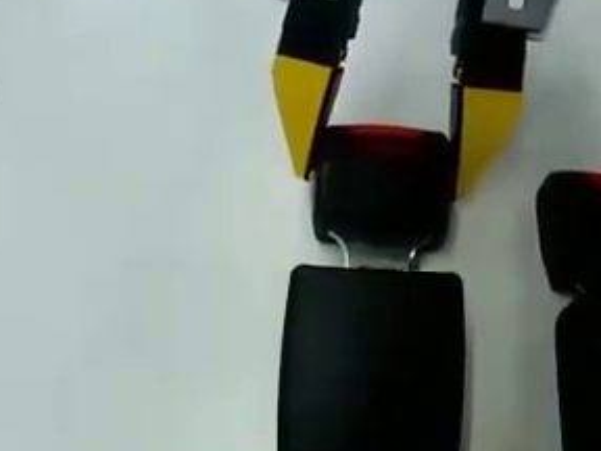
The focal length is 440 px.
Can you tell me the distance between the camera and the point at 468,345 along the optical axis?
0.14 meters

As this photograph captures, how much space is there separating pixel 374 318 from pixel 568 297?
8.5cm

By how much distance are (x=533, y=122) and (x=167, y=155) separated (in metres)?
0.18

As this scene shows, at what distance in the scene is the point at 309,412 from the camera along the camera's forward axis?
10.6 centimetres

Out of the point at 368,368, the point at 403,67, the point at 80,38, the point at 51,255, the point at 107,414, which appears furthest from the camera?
the point at 80,38

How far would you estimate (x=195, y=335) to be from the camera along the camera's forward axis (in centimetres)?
15.2

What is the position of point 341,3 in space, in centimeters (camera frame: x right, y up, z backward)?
(1.2, 7.9, -14.2)

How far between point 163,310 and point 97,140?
0.12m

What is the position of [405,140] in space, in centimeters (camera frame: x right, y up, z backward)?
(3.9, 3.2, -16.1)

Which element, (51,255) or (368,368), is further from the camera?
(51,255)

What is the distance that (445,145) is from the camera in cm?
16.1

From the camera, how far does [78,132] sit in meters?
0.23

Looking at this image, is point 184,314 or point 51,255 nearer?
point 184,314

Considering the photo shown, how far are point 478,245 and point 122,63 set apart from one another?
242 mm

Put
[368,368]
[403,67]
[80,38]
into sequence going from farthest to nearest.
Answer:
1. [80,38]
2. [403,67]
3. [368,368]

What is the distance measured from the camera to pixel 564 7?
267mm

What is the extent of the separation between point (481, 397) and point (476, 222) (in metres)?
0.07

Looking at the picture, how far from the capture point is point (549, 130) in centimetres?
19.1

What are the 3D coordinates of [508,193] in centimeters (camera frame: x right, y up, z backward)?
(8.7, 1.5, -17.2)

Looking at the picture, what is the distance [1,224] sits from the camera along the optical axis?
0.20 m

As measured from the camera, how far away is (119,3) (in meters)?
0.33

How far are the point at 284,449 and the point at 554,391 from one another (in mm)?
93
